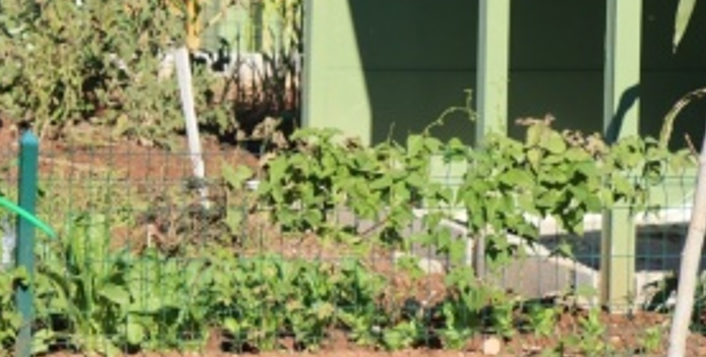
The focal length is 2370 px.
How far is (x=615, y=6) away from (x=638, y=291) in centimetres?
126

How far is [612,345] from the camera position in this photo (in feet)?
29.1

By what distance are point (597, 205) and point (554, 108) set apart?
4.58 meters

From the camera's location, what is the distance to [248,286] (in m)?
8.63

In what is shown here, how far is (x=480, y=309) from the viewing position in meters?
8.82

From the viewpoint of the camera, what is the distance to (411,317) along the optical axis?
8.92 metres

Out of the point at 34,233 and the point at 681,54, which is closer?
the point at 34,233

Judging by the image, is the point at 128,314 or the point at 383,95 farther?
the point at 383,95

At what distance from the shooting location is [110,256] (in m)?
8.57

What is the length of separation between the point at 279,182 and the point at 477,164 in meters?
0.74

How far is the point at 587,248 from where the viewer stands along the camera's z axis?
35.4ft

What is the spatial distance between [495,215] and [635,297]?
3.68ft

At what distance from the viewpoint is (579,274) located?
9.89 meters

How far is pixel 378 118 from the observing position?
43.5ft

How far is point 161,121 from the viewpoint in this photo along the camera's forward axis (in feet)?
45.9

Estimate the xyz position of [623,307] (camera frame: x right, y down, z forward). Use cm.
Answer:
(108, 52, 949)

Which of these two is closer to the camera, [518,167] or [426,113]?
[518,167]

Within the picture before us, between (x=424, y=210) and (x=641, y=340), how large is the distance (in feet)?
3.16

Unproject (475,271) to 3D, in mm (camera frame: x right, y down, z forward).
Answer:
(477, 363, 9243)

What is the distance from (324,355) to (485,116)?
2738 millimetres

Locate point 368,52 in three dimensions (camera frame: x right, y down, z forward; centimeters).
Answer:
(8, -70, 1313)
